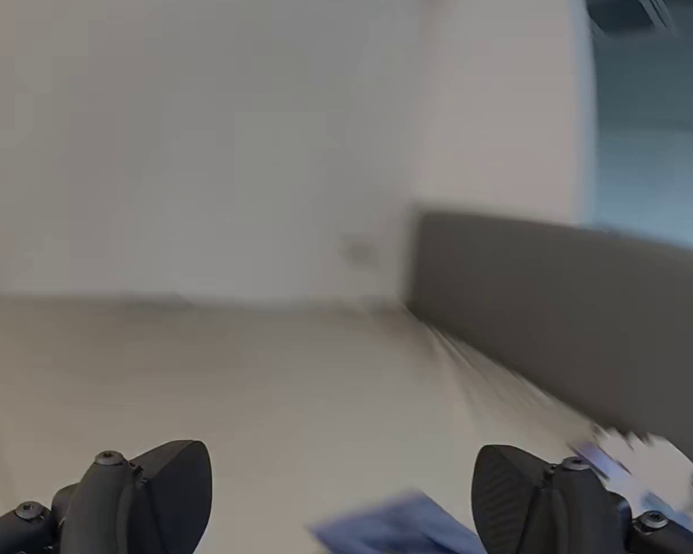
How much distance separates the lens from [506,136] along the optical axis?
1.09 m

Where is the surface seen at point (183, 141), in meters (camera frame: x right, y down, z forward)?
(-0.646, -0.549, 1.133)

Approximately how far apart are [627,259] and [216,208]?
4.604 ft

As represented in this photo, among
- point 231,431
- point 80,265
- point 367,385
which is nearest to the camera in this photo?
point 231,431

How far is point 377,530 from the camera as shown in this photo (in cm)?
38.8

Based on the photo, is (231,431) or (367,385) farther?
(367,385)

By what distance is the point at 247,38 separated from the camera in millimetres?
1117

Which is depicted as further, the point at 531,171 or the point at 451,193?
the point at 451,193

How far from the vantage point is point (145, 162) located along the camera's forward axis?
1.09 meters

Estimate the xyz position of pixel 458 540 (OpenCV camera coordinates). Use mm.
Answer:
(167, 385, 356)

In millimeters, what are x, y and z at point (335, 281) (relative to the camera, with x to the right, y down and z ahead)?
(-52, 22, 1509)

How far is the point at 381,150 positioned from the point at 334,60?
0.49 meters

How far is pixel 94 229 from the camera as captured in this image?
1.06 metres

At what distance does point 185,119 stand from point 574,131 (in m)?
1.41

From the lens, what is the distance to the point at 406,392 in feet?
2.78

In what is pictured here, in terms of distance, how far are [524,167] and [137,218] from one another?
1.48 meters

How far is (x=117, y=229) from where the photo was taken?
109.7 cm

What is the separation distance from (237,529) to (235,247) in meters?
1.11

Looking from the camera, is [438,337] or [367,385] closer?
[367,385]

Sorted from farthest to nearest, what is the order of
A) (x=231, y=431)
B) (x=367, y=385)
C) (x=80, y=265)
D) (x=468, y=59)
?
(x=468, y=59)
(x=80, y=265)
(x=367, y=385)
(x=231, y=431)

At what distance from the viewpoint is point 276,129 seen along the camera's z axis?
126.9 centimetres

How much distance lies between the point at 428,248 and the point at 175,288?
1.12 metres

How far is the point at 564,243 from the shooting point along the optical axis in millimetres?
816
